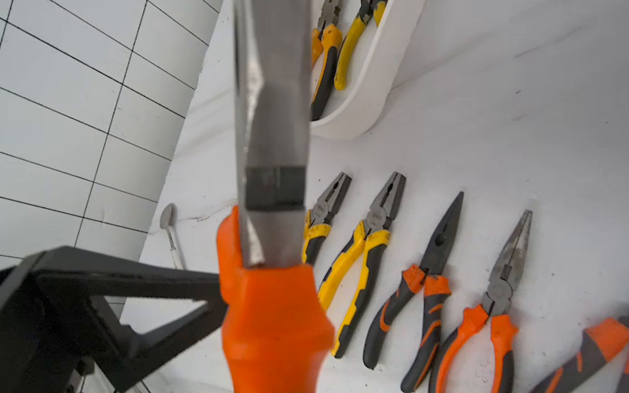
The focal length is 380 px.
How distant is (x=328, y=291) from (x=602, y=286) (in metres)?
0.215

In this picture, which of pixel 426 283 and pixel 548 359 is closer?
pixel 548 359

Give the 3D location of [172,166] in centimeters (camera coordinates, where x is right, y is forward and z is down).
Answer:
(-25.7, 66.0, -4.7)

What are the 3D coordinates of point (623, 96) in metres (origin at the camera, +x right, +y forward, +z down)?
(0.214, 0.297, -0.062)

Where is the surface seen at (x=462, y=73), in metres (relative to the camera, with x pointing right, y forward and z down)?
(0.133, 0.376, -0.102)

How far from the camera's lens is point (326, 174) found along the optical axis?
1.448 feet

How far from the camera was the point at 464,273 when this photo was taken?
0.322 meters

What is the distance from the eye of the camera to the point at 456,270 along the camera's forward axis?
1.068 feet

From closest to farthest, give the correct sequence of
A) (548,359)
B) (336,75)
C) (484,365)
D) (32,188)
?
1. (548,359)
2. (484,365)
3. (336,75)
4. (32,188)

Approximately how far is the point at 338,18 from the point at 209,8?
14.58 inches

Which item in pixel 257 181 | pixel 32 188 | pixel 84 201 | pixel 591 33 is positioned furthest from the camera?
pixel 84 201

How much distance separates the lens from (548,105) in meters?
0.324

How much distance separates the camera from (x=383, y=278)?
1.191ft

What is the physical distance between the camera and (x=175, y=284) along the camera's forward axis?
0.458 ft

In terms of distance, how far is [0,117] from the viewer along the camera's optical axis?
0.520 m

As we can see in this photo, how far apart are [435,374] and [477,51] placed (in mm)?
269

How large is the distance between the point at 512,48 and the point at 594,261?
178 millimetres

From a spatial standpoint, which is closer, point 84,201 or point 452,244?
point 452,244

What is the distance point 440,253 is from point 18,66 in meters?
0.614

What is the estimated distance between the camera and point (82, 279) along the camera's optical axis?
0.410 ft

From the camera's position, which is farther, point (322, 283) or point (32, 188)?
point (32, 188)

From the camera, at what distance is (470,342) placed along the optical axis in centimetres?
30.2

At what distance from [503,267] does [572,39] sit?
0.576ft
